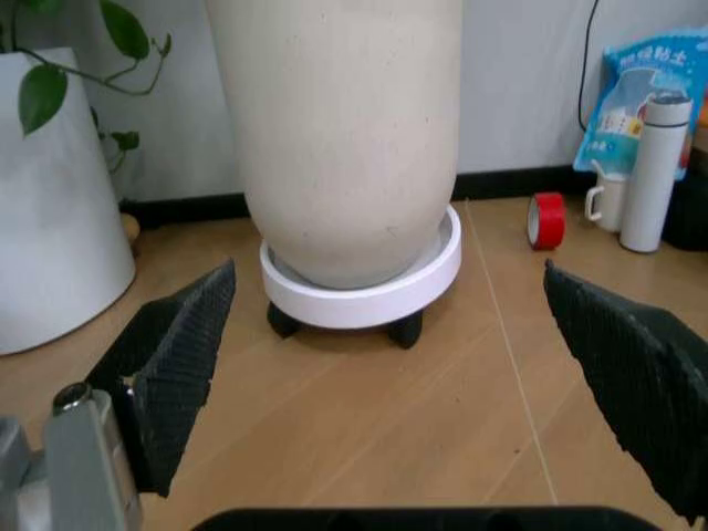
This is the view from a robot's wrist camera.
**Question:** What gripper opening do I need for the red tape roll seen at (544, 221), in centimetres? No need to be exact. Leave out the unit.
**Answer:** 8

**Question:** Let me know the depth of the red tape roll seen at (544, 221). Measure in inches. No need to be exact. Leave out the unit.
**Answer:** 29

